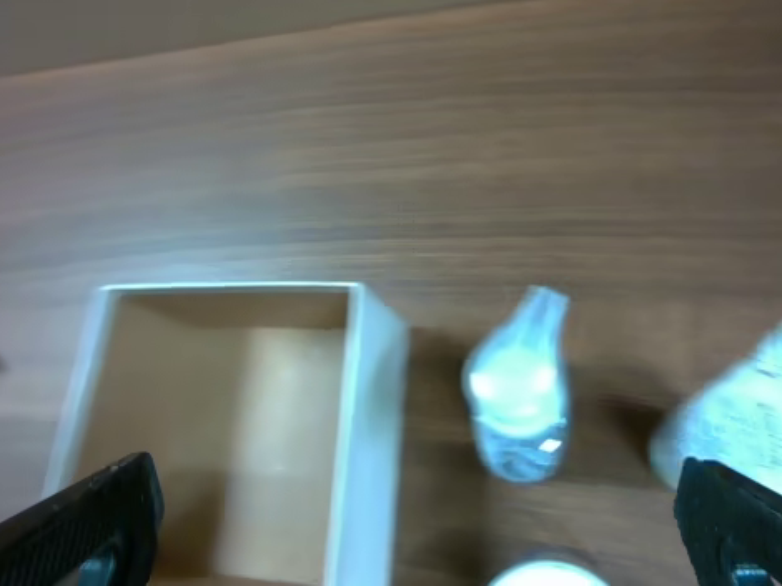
**Question:** Split the photo with one vertical cut so the bottle located at x=516, y=387 and the tube located at x=779, y=422 land in different parts: is the bottle located at x=516, y=387 in the left or right part?
Options: right | left
**Answer:** left

**Question:** Suppose a tracker confused the two and placed the tube located at x=779, y=422 at the bottle located at x=516, y=387's location. In the image, is its error toward the right or left?
Options: left | right
**Answer:** left

